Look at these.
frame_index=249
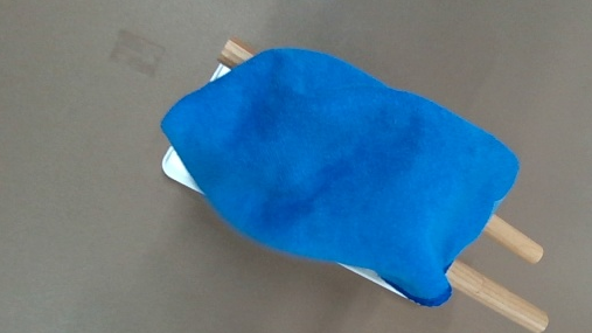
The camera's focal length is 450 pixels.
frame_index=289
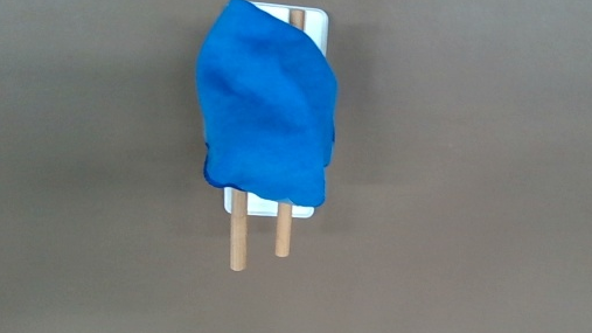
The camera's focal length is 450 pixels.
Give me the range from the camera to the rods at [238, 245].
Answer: Maybe 422 mm.
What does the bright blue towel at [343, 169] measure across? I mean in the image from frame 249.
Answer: Around 93 mm across.
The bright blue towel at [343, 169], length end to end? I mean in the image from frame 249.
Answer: It measures roughly 153 mm.
